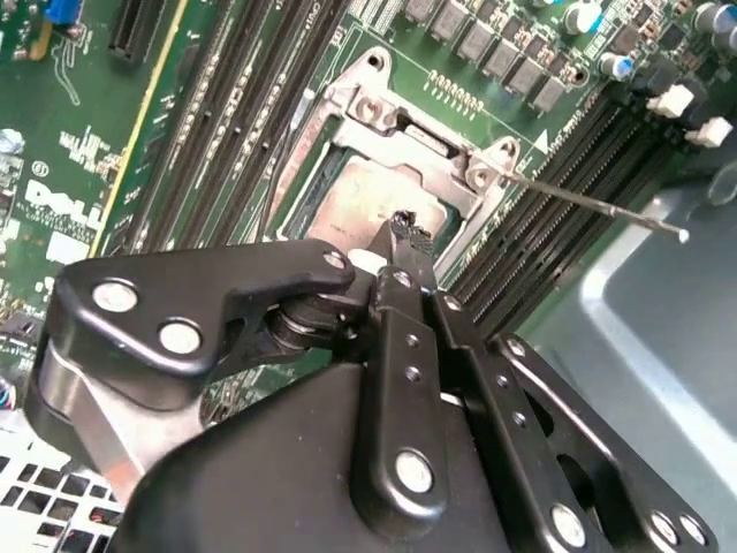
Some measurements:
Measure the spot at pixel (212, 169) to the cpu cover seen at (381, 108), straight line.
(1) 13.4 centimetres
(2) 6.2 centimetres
2
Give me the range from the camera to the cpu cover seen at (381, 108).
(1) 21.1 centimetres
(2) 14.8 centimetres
2
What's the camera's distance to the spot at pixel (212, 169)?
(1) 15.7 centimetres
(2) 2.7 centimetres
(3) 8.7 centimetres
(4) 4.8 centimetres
1
